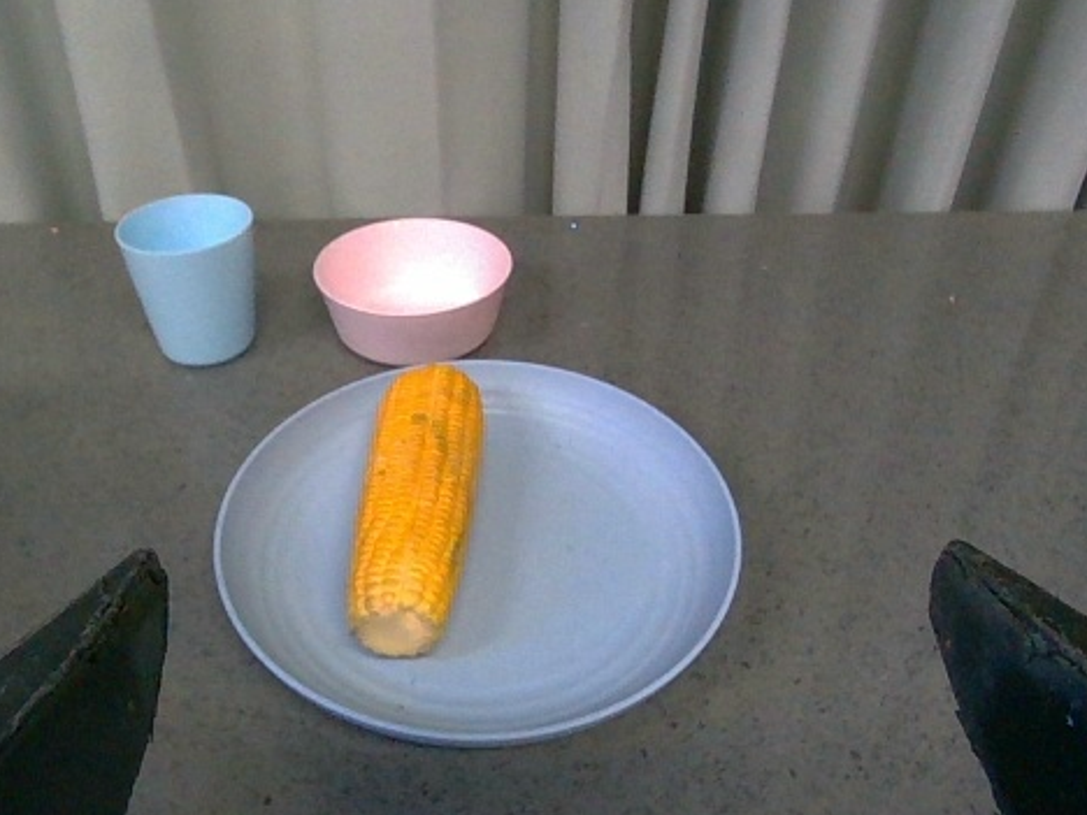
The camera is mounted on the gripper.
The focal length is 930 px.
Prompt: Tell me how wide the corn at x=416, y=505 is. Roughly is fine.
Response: approx. 47 millimetres

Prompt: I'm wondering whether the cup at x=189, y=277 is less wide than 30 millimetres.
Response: nope

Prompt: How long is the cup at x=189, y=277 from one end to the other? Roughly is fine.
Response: approx. 106 millimetres

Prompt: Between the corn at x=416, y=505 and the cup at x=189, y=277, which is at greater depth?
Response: the cup

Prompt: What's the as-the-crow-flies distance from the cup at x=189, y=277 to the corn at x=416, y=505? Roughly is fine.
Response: approx. 212 millimetres

